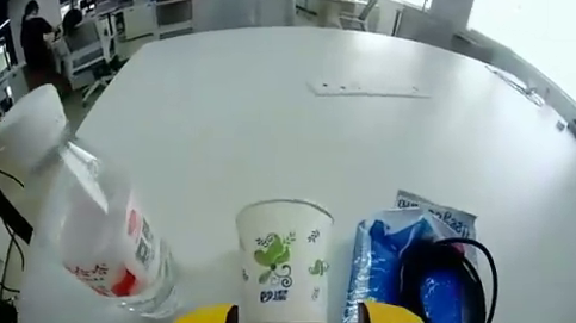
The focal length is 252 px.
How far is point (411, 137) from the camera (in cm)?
35.6
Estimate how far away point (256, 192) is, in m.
0.258
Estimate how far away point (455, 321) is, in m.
0.163
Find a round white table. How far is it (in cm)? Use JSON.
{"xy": [303, 138], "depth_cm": 32.5}
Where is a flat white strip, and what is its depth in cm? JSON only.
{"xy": [370, 88], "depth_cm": 46.1}
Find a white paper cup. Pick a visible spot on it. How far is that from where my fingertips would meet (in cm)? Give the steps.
Where the fingertips would meet: at (294, 293), depth ≈ 12.4 cm
White paper cup: at (284, 276), depth ≈ 14.3 cm
Forward = object depth - fingertip depth = 14.3 - 12.4 = 1.9 cm
Right of the fingertips ≈ -0.6 cm
Down from the fingertips ≈ -0.3 cm
Distance = √(forward² + right² + down²) = √(1.9² + (-0.6)² + (-0.3)²) = 2.0 cm
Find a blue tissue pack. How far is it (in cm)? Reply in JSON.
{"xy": [386, 269], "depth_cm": 18.3}
